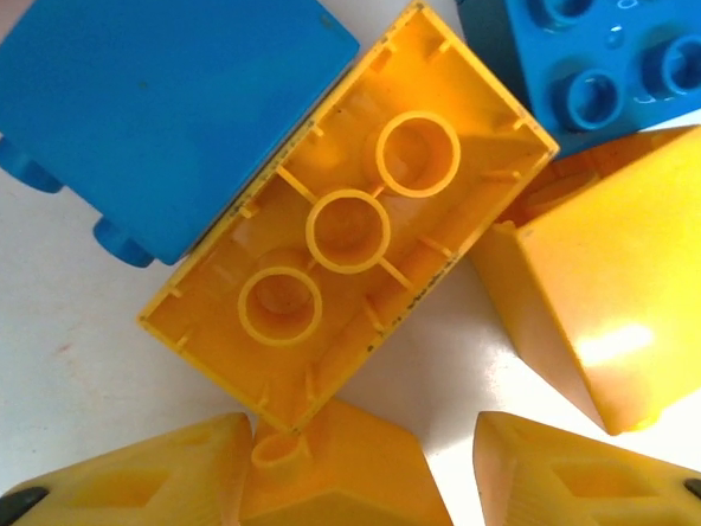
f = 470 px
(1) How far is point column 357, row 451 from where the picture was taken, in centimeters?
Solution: 8.2
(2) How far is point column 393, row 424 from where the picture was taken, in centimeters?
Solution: 10.2
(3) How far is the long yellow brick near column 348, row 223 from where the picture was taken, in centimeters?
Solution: 7.7
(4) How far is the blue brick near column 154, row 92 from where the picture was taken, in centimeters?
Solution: 5.8
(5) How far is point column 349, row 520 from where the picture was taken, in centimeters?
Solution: 6.9
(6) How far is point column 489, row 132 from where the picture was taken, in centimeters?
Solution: 7.4
